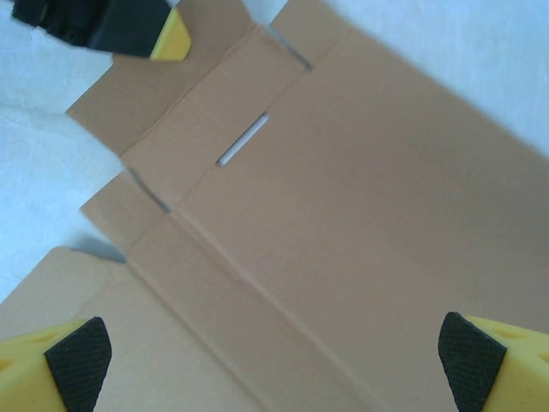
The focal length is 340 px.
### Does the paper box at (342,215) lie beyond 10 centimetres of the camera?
Yes.

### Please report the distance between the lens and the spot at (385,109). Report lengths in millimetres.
272 millimetres.

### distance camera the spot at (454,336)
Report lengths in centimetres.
8.6 centimetres.

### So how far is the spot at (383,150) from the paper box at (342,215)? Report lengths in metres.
0.061 metres.

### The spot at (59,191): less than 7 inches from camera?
No.

